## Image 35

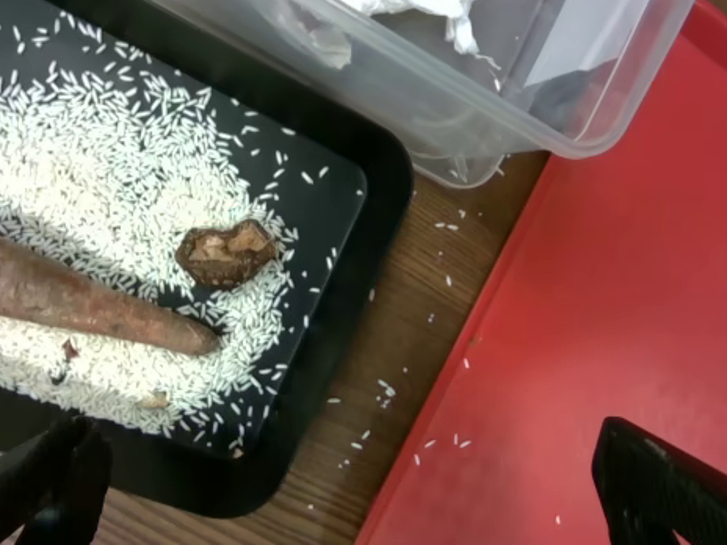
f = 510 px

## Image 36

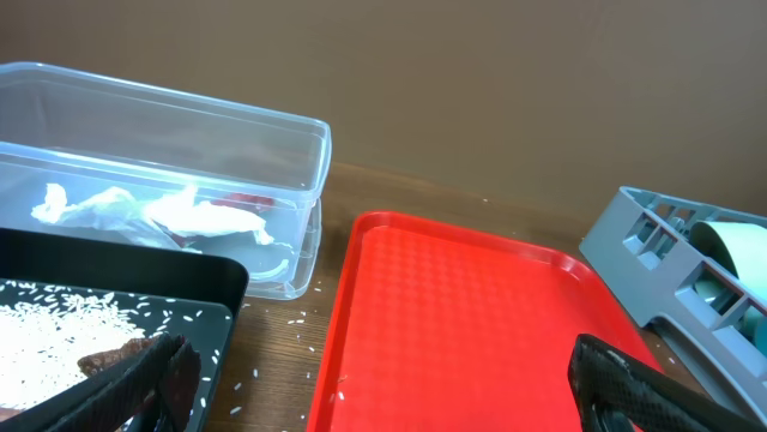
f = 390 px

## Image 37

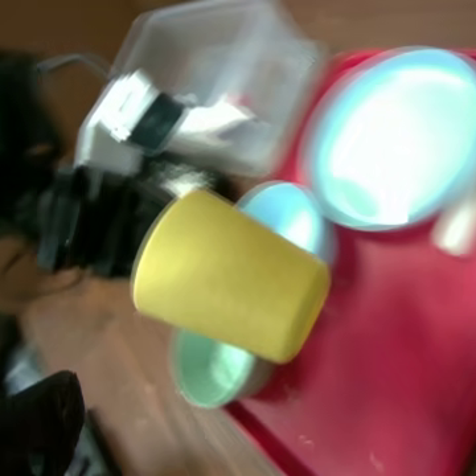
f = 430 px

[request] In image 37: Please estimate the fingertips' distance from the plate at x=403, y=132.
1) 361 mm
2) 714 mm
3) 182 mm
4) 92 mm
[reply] 1
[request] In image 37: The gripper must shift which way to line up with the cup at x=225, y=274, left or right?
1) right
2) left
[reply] 2
